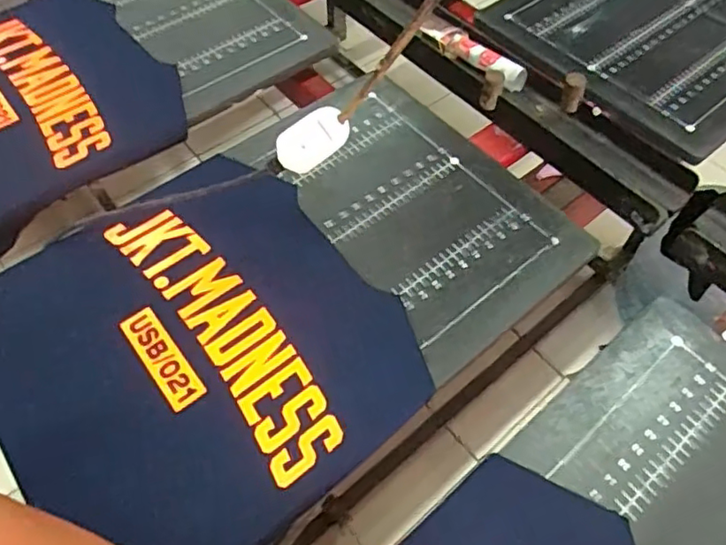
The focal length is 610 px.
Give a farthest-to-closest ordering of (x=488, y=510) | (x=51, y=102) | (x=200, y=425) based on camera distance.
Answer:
(x=51, y=102) → (x=200, y=425) → (x=488, y=510)

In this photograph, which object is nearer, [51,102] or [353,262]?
[353,262]

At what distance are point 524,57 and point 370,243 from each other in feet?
1.238

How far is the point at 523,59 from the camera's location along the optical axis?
83.3 centimetres

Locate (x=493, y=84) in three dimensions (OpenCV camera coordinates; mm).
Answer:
(169, -243, 767)

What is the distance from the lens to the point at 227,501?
558 millimetres

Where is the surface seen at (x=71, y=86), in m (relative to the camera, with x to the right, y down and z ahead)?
(-0.417, -0.267, 0.861)

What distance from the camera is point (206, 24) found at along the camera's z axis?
93.4cm

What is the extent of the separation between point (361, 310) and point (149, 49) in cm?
57.4

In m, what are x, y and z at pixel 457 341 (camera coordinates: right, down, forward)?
(0.096, 0.069, 0.628)

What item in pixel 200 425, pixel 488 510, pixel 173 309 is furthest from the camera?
pixel 173 309

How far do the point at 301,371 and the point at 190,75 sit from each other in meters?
0.512

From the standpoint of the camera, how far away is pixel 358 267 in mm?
690

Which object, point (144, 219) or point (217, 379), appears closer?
point (217, 379)

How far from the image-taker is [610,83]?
33.68 inches

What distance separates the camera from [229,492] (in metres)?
0.560

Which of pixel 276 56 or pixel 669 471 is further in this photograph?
pixel 276 56

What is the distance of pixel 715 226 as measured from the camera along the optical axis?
0.722 metres

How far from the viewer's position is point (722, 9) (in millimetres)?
945

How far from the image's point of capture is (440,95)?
0.841 metres

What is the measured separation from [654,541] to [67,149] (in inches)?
30.22

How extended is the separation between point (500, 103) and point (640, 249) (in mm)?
920

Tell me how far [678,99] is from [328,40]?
0.511 m
